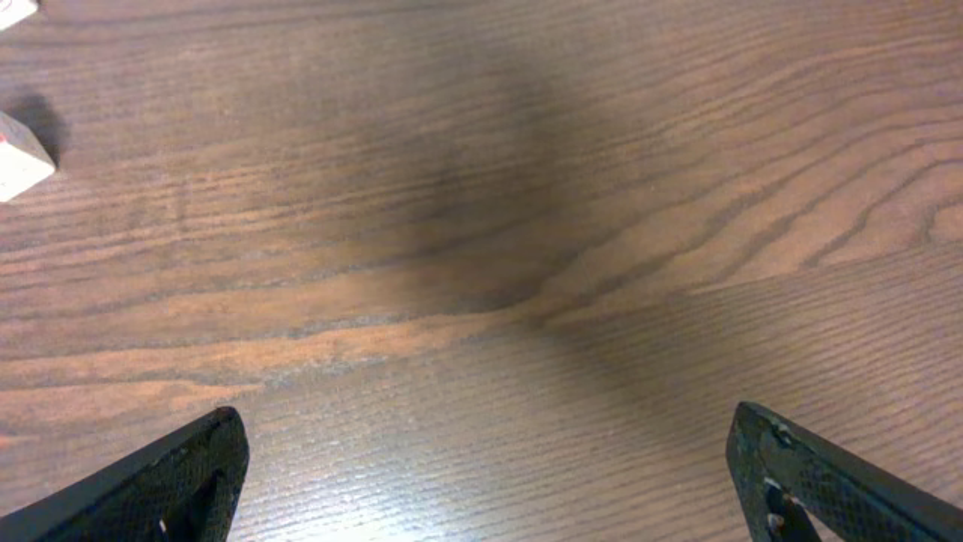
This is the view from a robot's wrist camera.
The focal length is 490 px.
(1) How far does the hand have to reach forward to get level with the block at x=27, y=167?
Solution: Still 15.6 centimetres.
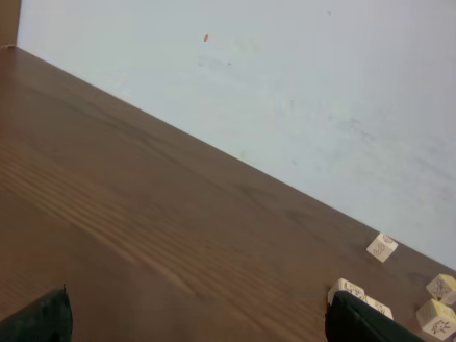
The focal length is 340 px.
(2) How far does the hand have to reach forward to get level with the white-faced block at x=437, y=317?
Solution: Still 22.5 centimetres.
